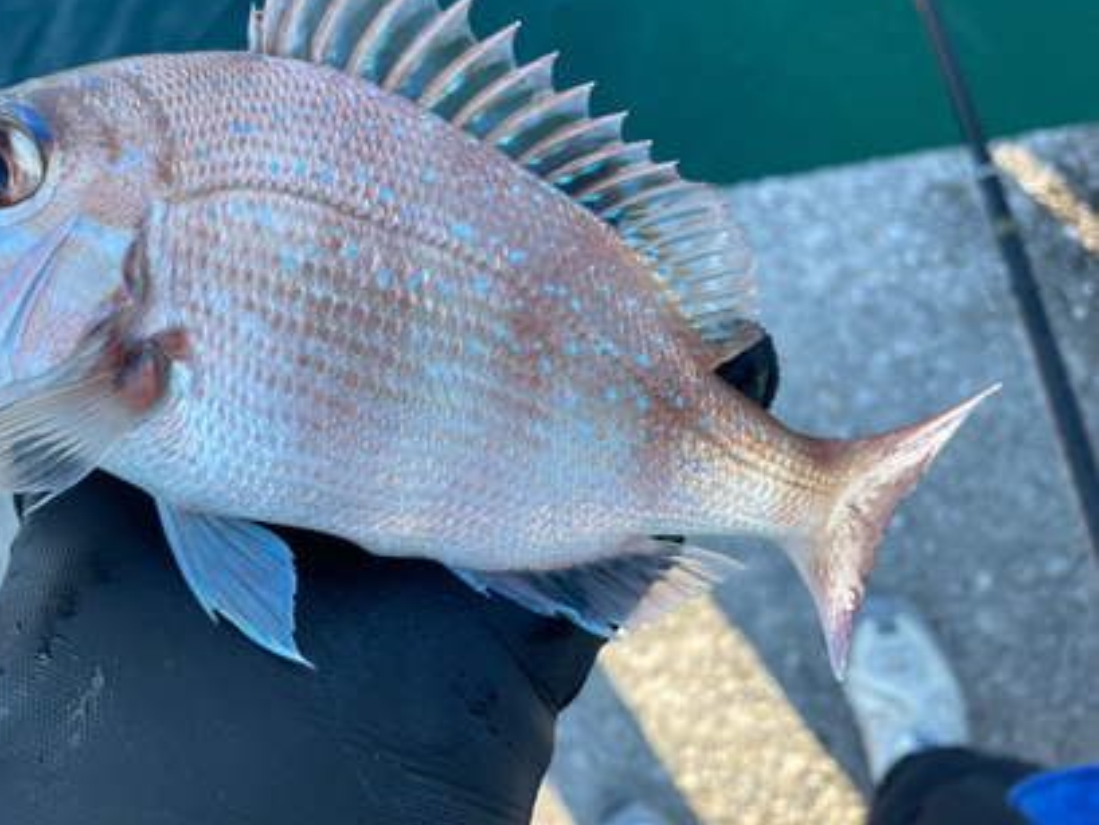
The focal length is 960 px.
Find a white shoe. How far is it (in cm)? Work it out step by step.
Position in the image: (901, 686)
Edge pixels: (882, 595), (914, 751)
Size in pixels = sqrt((914 - 882)^2 + (751 - 595)^2) = 159 px
Real size ≈ 14.0 cm
Depth = focal length * real size / size in pixels = 960 * 14.0 / 159 = 84.5 cm
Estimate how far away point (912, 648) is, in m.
0.868
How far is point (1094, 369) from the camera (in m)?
0.954
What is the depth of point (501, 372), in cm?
55.8
